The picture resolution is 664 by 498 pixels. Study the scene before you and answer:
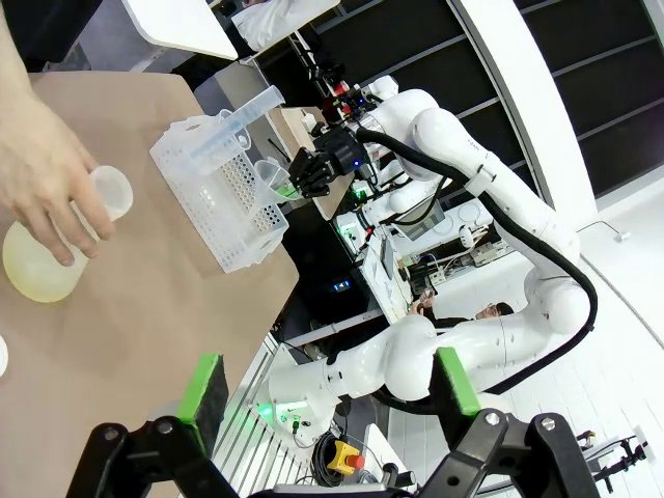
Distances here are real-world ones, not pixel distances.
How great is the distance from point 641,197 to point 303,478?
4.970m

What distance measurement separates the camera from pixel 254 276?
75.3cm

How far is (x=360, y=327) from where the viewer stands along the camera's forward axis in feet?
8.321

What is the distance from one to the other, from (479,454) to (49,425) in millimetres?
386

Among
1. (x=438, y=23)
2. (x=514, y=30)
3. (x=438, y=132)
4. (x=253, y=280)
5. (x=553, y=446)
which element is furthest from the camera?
(x=438, y=23)

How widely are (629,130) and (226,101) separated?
4.750 metres

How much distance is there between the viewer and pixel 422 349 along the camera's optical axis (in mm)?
680

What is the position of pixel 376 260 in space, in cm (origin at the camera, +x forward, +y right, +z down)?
(207.5, 24.8, 3.1)

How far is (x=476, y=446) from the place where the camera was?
0.284 ft

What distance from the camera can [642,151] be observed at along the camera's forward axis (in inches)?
139.49

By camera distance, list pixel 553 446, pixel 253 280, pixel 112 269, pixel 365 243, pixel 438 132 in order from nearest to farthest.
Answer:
pixel 553 446 → pixel 112 269 → pixel 438 132 → pixel 253 280 → pixel 365 243

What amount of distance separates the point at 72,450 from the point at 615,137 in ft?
17.483

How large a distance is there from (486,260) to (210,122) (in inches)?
171.40

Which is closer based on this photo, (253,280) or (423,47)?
(253,280)

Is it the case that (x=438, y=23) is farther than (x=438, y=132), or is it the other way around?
(x=438, y=23)

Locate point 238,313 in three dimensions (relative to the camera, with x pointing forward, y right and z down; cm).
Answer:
(65.2, -16.6, 10.5)

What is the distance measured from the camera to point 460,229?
2.764 metres

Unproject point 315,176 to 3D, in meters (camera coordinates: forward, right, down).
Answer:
(0.683, -0.028, -0.144)

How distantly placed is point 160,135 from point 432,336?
0.664 metres

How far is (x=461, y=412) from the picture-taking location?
10.3 centimetres

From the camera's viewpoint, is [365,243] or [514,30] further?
[514,30]

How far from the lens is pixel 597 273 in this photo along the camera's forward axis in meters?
3.061

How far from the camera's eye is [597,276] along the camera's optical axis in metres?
3.024
